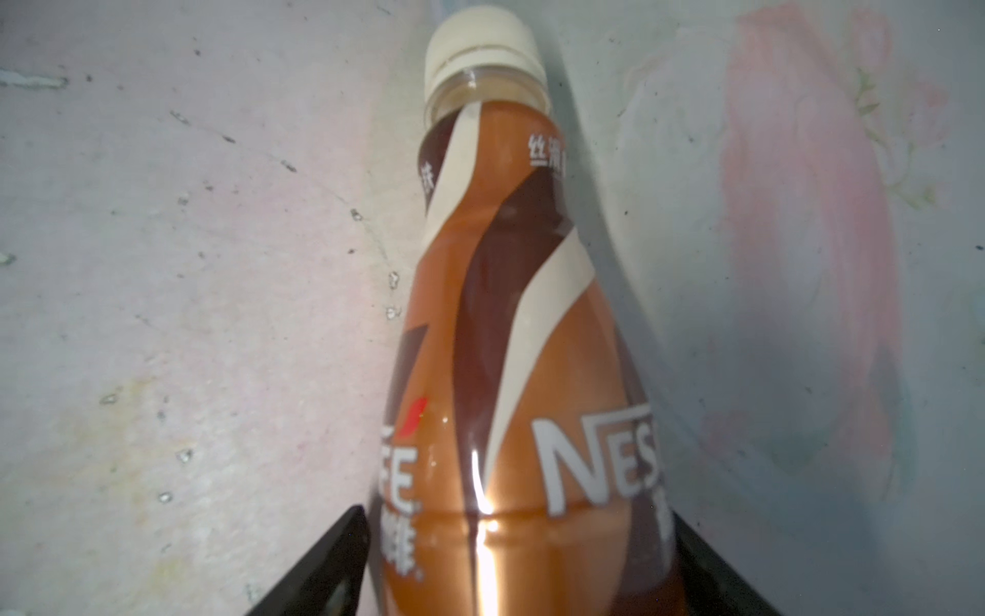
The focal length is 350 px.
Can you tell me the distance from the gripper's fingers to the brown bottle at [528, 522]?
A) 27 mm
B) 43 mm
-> B
